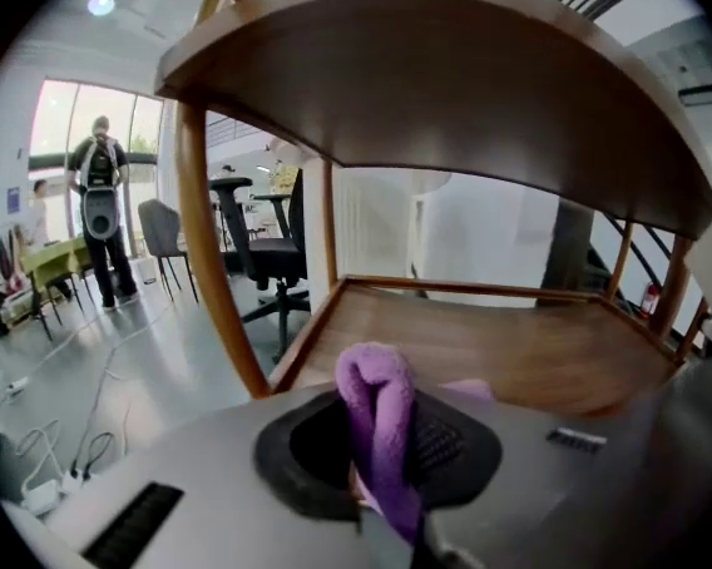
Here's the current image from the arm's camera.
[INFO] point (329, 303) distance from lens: 11 inches.
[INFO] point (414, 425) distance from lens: 3 inches.
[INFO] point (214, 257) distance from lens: 4 inches.
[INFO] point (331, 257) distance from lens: 13 inches.
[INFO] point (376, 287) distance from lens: 14 inches.
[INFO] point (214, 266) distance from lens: 4 inches.
